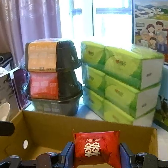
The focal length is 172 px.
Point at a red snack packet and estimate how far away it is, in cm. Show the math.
Position in the image: (96, 148)
Endpoints: (74, 151), (119, 151)
Apparent size = 119 - 74 = 45 px
Actual size ≈ 3.0 cm
Distance = focal length * actual size / apparent size = 172 * 3.0 / 45 = 11.5 cm
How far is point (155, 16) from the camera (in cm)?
40.1
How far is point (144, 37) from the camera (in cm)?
45.2
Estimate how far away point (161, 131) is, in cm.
52.2
